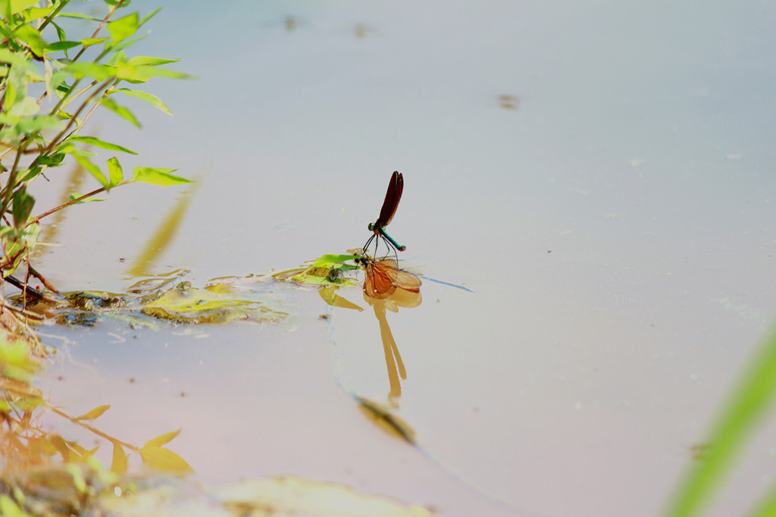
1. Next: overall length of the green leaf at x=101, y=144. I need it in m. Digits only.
0.035
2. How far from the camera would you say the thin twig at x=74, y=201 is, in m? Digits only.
0.481
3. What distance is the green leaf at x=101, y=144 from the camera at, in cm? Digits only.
43.0
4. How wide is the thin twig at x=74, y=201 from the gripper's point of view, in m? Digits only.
0.002
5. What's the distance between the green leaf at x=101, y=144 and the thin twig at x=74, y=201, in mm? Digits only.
66
